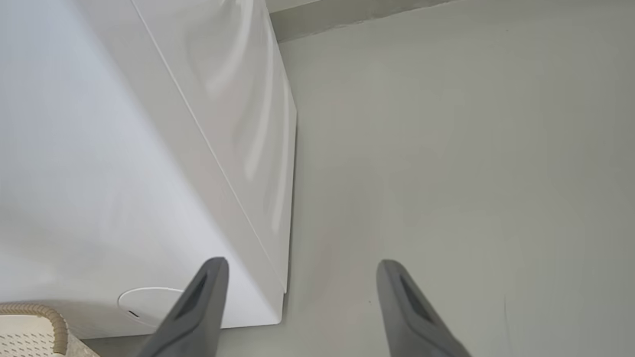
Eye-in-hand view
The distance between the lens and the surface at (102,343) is 44.1 centimeters.
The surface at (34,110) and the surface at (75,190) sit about 6.4 centimeters from each other.
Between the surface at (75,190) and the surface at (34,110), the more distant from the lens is the surface at (75,190).
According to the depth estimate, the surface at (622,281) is 36.3 centimeters from the camera.
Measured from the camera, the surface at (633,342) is 32.4 centimeters away.
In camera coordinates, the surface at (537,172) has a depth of 47.7 centimeters.
